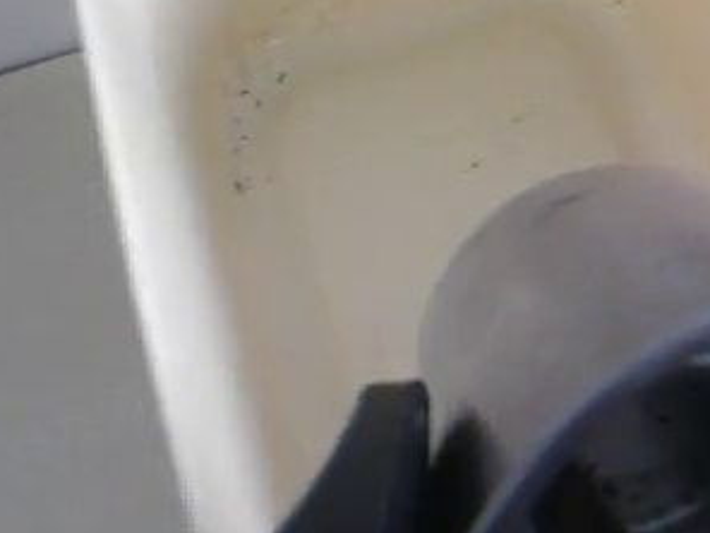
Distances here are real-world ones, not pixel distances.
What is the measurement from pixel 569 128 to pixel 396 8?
72 mm

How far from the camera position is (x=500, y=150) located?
0.38 m

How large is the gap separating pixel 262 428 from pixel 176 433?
14.4 cm

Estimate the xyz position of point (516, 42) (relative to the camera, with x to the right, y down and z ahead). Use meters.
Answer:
(0.054, -0.075, 0.389)

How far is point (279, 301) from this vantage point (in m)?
0.36

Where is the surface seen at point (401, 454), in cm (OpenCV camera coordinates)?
(0.4, 1.6, 10.0)

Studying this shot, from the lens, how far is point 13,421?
0.35 metres

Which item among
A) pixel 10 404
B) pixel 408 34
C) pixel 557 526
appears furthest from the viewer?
pixel 408 34

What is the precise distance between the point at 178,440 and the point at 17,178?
20.0 centimetres

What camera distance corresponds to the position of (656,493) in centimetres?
16.1

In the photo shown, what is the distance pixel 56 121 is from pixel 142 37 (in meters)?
0.10

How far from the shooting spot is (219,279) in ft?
1.18

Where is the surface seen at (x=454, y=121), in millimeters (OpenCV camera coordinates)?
(32, -47, 379)

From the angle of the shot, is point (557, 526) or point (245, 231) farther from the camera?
point (245, 231)

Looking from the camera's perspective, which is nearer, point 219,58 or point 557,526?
point 557,526

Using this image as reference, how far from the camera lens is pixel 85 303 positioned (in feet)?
1.19

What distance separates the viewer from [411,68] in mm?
386

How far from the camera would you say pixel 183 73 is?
35.4 centimetres

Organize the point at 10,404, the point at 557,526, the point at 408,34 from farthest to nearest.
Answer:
the point at 408,34
the point at 10,404
the point at 557,526

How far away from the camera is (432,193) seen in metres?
0.37

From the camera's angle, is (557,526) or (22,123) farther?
(22,123)

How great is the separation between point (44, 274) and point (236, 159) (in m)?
0.07

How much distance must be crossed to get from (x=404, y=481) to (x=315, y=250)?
10.63 inches
